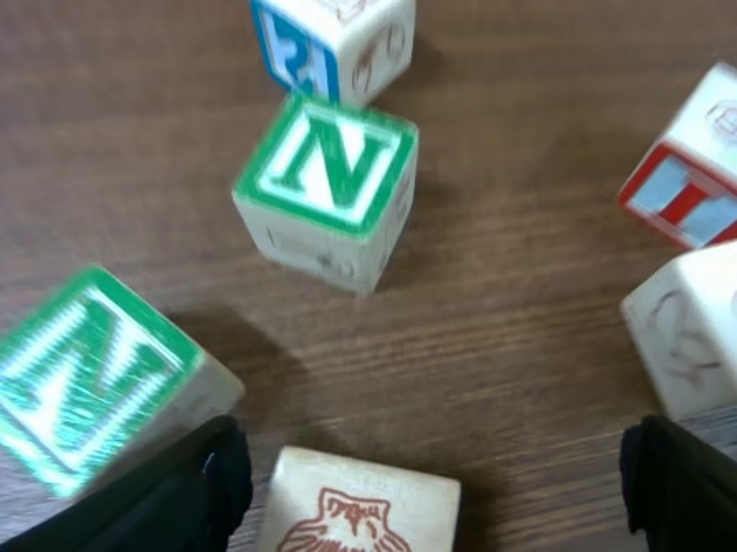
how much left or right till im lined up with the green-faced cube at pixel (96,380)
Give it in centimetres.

5.7 left

